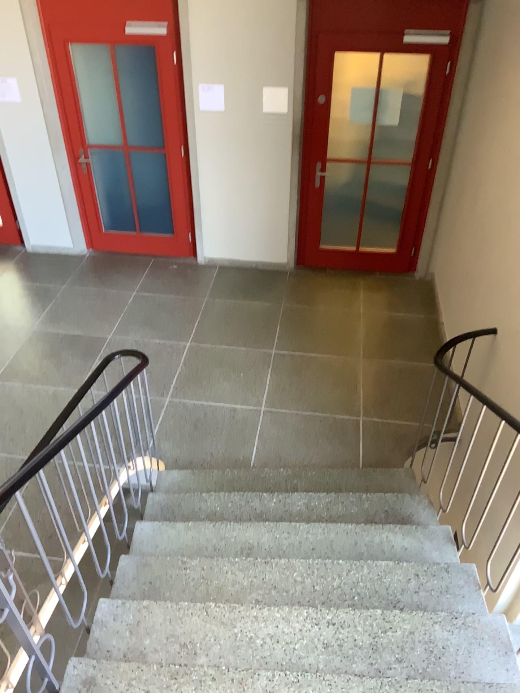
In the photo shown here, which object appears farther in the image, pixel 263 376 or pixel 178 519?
pixel 263 376

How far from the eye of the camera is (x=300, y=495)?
337cm

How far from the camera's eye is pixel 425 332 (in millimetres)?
4859

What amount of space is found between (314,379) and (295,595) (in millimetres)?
2202

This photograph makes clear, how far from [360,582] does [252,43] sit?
4.10 m

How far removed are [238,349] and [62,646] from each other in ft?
9.86

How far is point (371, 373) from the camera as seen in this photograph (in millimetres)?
4496

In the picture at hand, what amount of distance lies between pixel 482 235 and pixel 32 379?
11.4 ft

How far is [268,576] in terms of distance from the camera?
2.57m

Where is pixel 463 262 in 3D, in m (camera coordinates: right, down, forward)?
(1.56, -0.58, 4.39)

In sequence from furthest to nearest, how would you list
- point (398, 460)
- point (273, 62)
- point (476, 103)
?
point (273, 62) > point (476, 103) > point (398, 460)

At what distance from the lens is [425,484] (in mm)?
3377

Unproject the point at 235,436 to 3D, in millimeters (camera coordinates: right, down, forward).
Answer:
(-163, 677, 4031)

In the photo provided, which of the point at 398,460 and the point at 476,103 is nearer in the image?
the point at 398,460

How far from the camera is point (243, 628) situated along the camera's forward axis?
7.32ft

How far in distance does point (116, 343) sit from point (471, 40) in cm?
365

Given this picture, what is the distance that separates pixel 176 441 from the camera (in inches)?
156

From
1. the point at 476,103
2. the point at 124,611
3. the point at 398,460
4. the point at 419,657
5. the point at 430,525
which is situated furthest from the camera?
the point at 476,103

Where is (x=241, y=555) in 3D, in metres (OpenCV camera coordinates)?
(-0.08, 1.01, 2.69)

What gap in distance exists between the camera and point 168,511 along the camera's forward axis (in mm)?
3154

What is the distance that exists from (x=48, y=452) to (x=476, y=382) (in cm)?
264

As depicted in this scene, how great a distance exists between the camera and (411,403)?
4.25m
